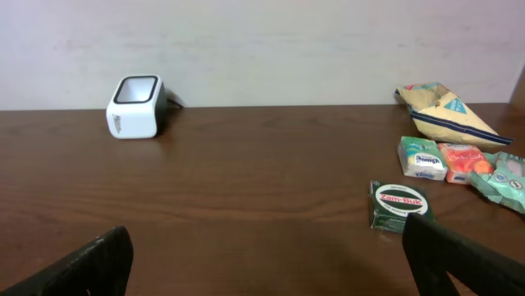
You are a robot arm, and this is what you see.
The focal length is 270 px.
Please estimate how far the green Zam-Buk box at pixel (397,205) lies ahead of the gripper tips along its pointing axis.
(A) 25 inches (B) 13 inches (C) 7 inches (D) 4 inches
C
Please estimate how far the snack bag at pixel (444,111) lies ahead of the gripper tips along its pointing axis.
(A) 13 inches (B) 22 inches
A
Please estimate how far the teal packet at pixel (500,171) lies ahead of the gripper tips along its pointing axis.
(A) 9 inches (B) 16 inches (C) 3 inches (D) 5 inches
A
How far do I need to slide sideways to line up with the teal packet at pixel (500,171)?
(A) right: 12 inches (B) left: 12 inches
A
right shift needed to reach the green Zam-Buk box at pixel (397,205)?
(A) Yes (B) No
A
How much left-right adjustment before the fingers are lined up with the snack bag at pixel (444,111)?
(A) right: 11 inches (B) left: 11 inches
A
